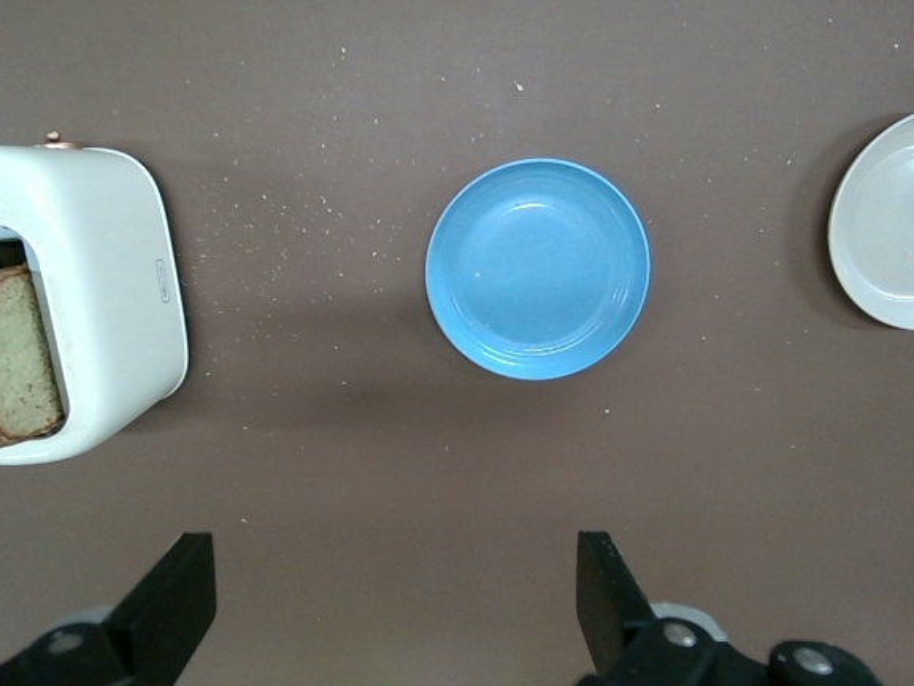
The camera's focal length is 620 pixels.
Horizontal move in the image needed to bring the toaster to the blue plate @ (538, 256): right.
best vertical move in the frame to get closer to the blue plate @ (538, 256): up
